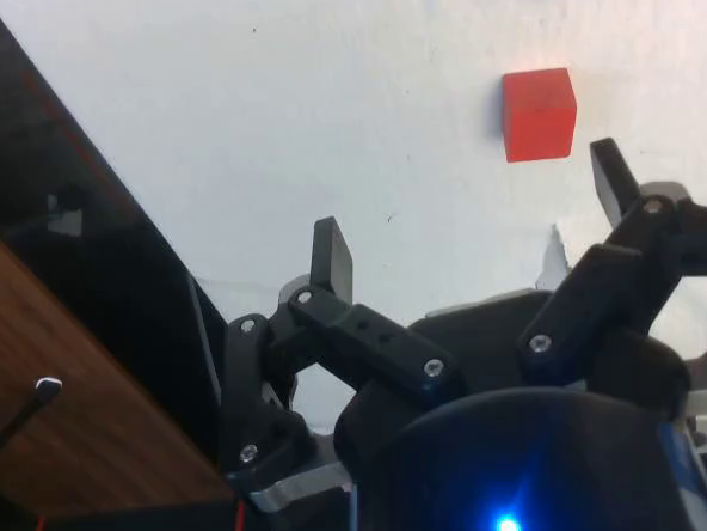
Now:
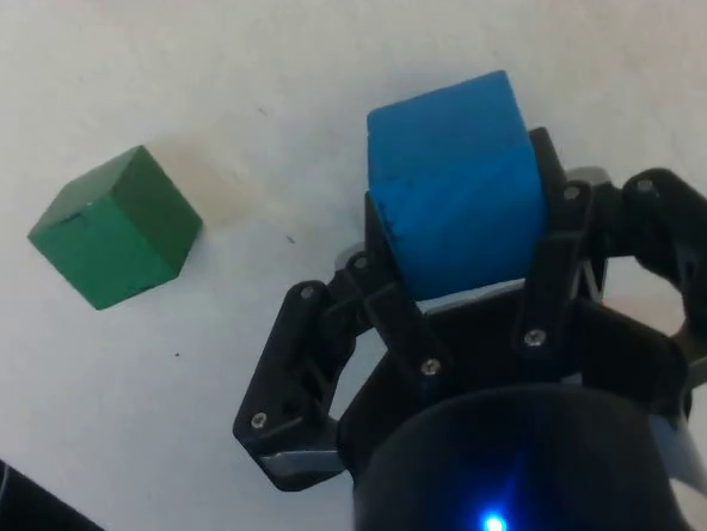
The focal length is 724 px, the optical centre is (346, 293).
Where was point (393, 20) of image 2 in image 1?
out of view
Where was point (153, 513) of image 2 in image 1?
[166, 166]
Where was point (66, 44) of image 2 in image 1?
out of view
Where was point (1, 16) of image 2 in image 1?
out of view
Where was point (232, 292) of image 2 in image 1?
out of view
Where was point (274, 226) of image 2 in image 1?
out of view
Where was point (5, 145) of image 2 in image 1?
out of view
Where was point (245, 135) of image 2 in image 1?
out of view
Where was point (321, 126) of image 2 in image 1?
out of view
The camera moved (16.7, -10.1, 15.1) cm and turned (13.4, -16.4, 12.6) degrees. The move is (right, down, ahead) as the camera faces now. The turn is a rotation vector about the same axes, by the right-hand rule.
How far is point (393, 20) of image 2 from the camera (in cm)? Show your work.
Same point in image 1: out of view, so can't triangulate
Estimated depth ≈ 30.5 cm
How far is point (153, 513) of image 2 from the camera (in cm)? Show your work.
Same point in image 1: (166, 166)
Lens distortion: small
With the camera's turn undone = (166, 166) rotated by (-13.4, 16.4, -12.6) degrees = (373, 356)
Parallax in x = 373 - 153 = 220 px
Pixels from centre = 373 - 346 = 27 px
Depth = (focal length * move right - pixels from centre * move ahead) / parallax = (724 * 16.7 - 27 * 15.1) / 220 = (12090.8 - 407.7) / 220 = 11683.1 / 220 = 53.1 cm
